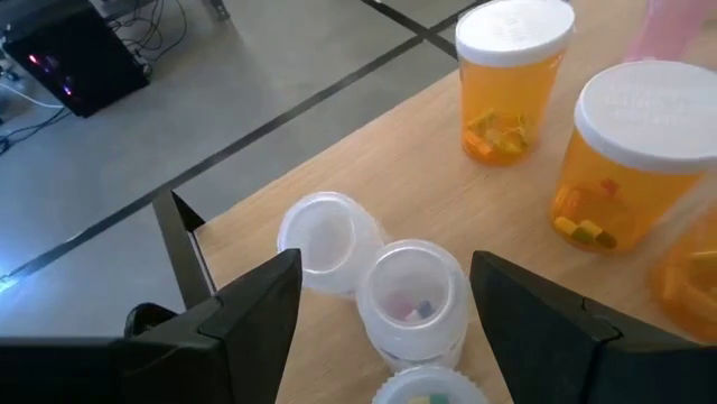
I'd like the distance from the camera to the white cap at column 645, row 108.
(A) 4 inches (B) 2 inches (C) 1 inch (D) 9 inches
A

How far above or below the gripper's pointing line does the pink bottle sit in the in-hand camera?
(A) up: 3 inches (B) down: 3 inches
A

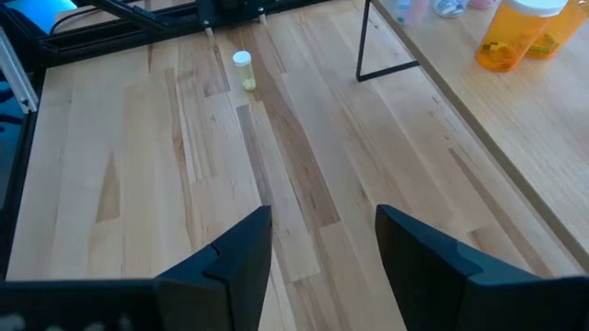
I'd like the distance from the camera to the small medicine bottle at column 242, row 56.
(A) 26 inches (B) 18 inches (C) 55 inches (D) 38 inches
B

How far above or below the gripper's pointing line does the small medicine bottle at column 242, row 56 sit in the in-hand camera?
(A) down: 2 inches (B) up: 2 inches
B

